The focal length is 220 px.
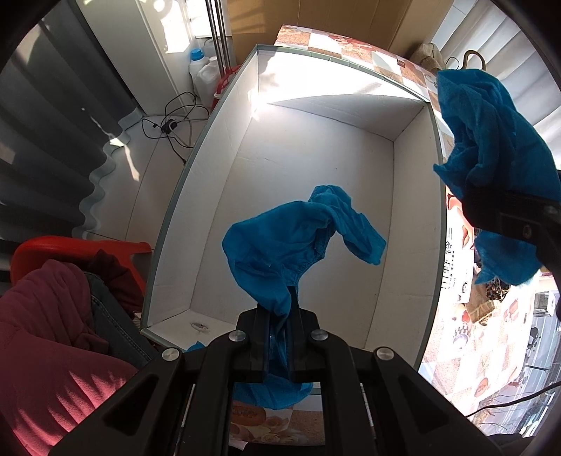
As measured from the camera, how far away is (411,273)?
16.8 cm

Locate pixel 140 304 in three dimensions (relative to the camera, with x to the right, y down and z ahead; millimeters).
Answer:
(-334, 161, 440)

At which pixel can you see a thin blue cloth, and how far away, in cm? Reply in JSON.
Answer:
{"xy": [298, 238], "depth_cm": 10.1}

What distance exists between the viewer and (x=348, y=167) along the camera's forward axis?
241mm

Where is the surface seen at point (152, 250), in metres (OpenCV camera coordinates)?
(-0.493, 0.043, 0.765)

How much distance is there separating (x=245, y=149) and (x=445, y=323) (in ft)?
1.156

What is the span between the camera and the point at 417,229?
0.173 m

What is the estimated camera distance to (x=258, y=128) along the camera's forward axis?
0.806ft

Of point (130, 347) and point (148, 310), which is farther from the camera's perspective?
point (130, 347)

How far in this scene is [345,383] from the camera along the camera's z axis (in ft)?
0.174

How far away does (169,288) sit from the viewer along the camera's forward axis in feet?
0.493

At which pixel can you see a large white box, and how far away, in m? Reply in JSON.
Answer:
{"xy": [315, 147], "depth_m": 0.244}

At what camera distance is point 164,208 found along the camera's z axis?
2.603 feet

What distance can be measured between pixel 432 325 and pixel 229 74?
933mm

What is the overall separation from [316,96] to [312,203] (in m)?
0.207

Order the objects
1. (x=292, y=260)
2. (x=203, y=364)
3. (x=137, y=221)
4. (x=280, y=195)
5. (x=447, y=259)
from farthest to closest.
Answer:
(x=137, y=221), (x=280, y=195), (x=447, y=259), (x=292, y=260), (x=203, y=364)

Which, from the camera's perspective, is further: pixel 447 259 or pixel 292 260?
pixel 447 259

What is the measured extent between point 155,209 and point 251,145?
724 mm

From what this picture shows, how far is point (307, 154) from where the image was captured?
24.2 cm
